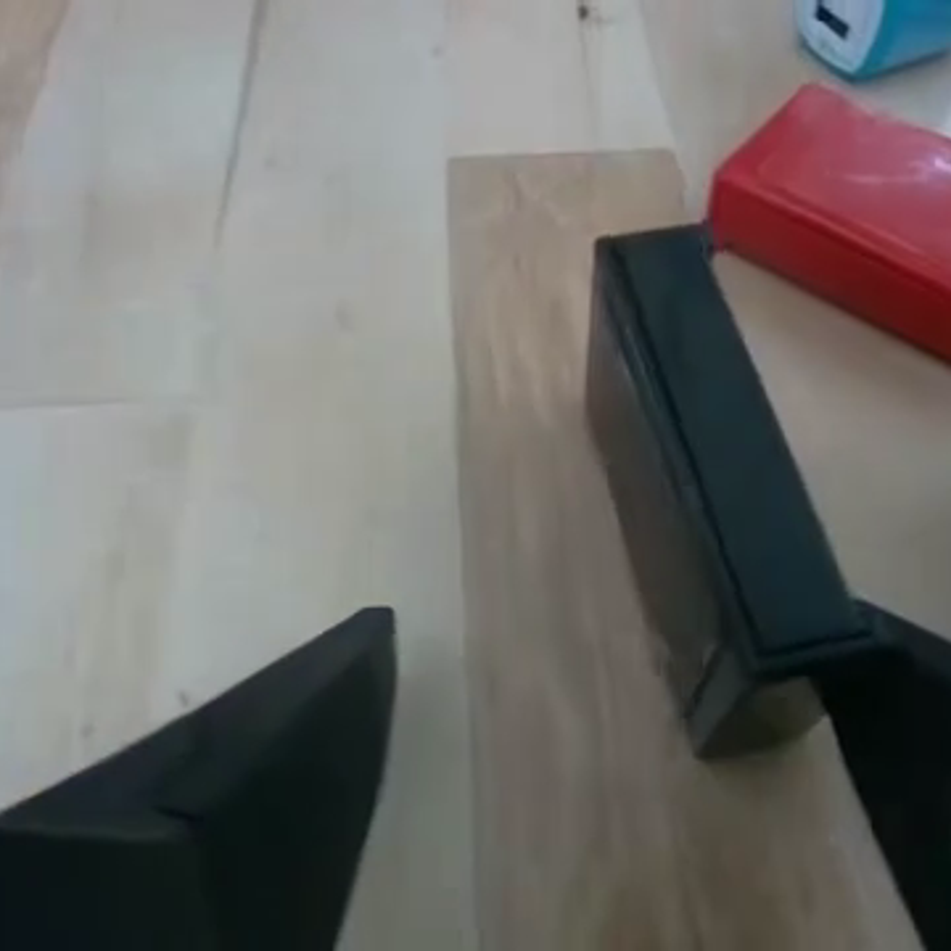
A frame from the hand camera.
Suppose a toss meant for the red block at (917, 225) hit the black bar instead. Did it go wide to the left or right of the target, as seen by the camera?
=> left
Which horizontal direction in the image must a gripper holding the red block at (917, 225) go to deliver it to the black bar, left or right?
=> left
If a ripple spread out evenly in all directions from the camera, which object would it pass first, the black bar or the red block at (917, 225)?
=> the black bar
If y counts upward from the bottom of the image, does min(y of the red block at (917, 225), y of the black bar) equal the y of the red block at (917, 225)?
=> no
